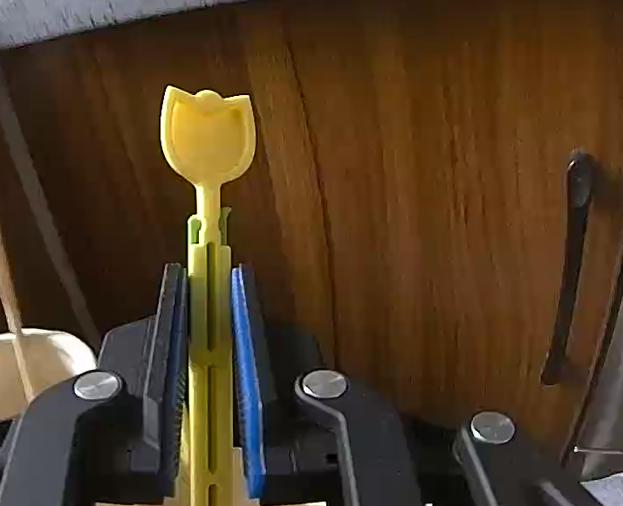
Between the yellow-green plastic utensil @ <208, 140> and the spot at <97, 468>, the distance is 8.9 cm.
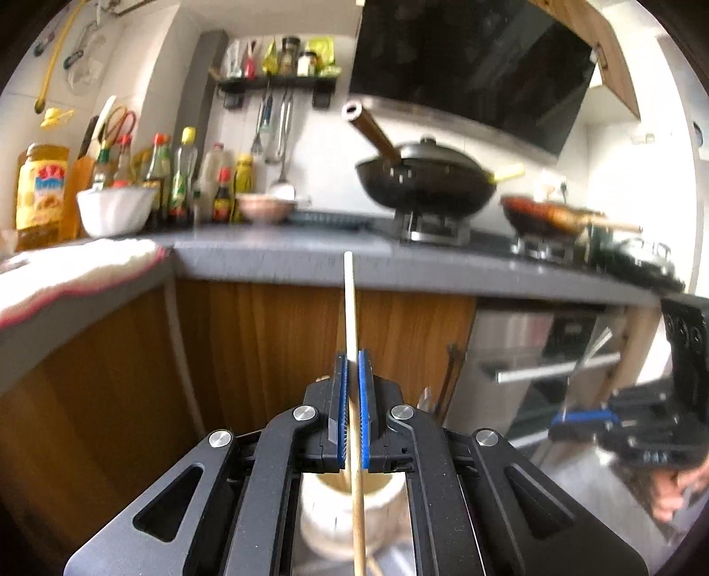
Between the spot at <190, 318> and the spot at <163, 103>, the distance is 71.2 cm.
